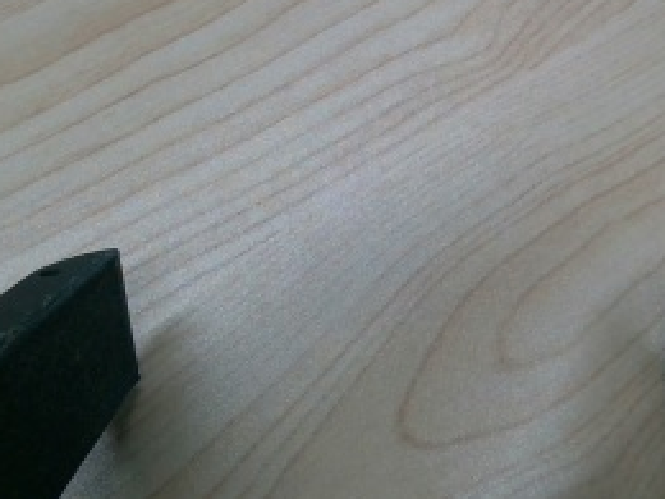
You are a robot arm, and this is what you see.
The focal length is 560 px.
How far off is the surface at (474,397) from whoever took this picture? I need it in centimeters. 9.1 centimeters.
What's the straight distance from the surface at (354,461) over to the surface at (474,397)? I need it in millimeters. 23 millimeters.
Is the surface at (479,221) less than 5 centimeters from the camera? No.
